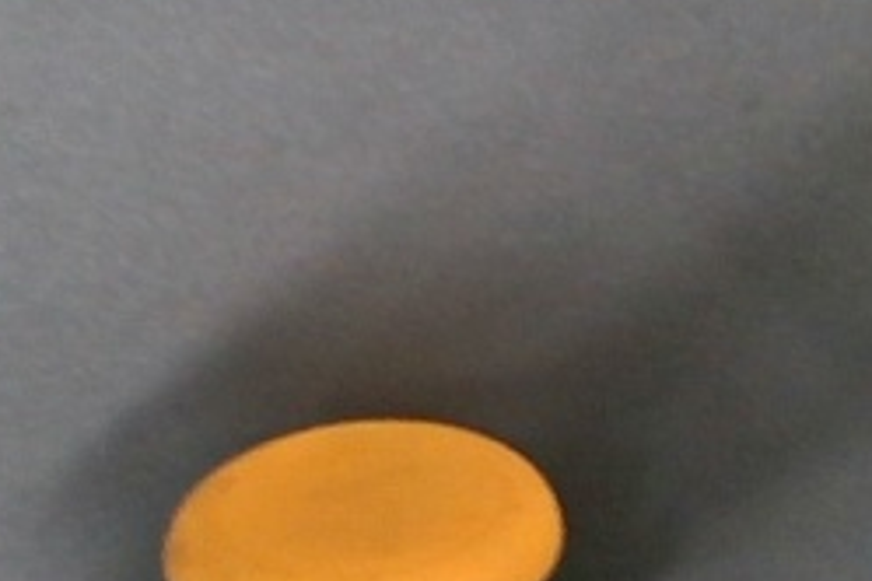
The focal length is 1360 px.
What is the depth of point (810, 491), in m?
0.154
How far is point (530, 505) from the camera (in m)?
0.131
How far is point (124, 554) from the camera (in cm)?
15.5
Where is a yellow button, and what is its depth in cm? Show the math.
Pixel: (358, 547)
Edge pixels: (166, 547), (558, 547)
Span in the image = 558 - 166 = 392 px
Physical span ≈ 3.8 cm
Distance = focal length · physical span / span in the image = 1360 · 3.8 / 392 = 13.2 cm
